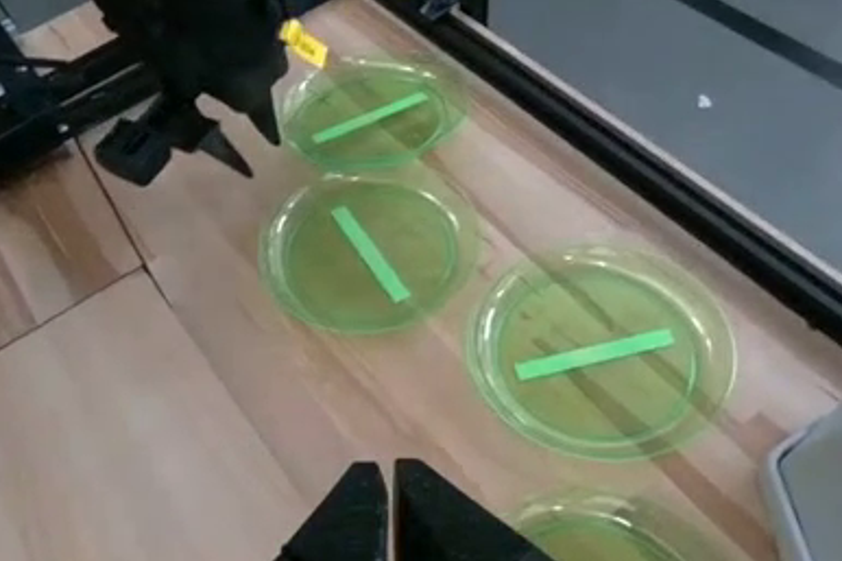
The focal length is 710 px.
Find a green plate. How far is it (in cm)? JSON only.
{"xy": [598, 339], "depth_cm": 45.3}
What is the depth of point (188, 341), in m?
0.444
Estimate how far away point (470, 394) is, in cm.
44.6
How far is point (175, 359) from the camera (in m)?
0.439
